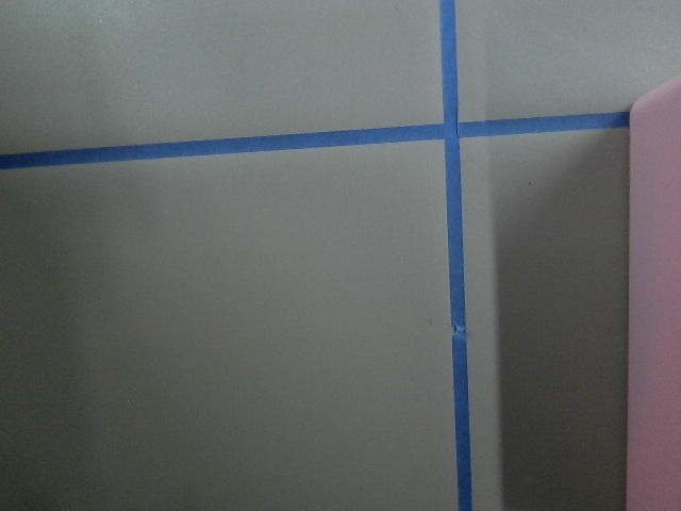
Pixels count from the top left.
* **camera range to the surface at (643, 85):** 0.314m
* **the surface at (349, 383) camera depth:** 0.347m
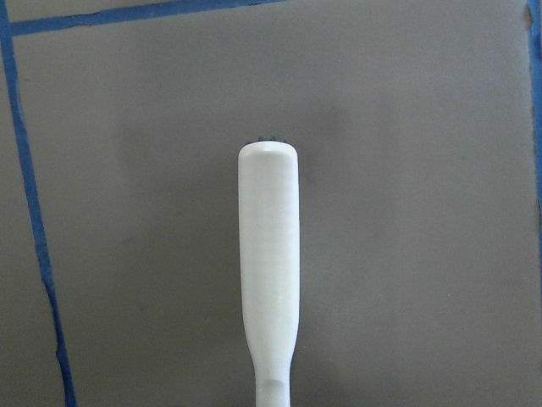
* **camera range to the surface at (494, 282):** 0.323m
* **the surface at (95, 248) camera depth:** 0.318m
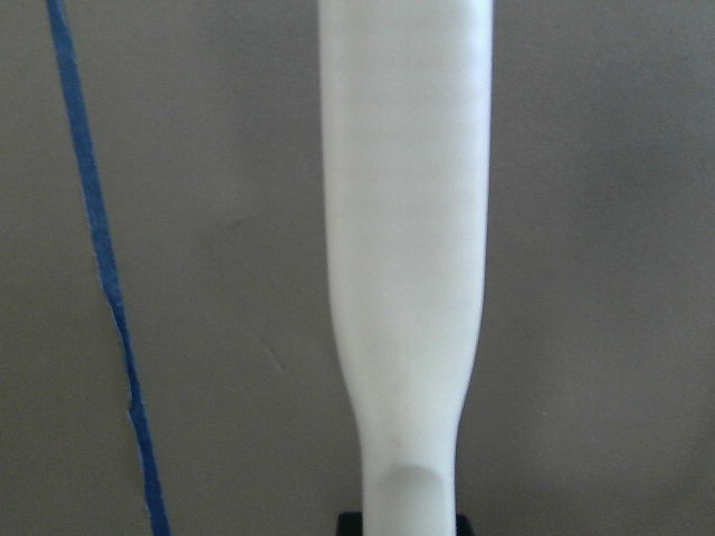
* **camera range to the surface at (678, 173):** 0.224m
* **the surface at (288, 441) camera depth:** 0.261m
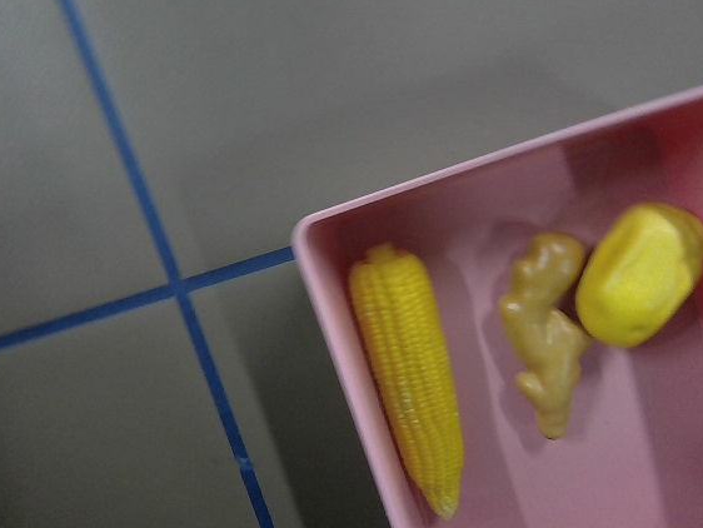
* **camera range to the surface at (150, 140):** 0.383m
* **the surface at (328, 491) camera depth:** 0.416m
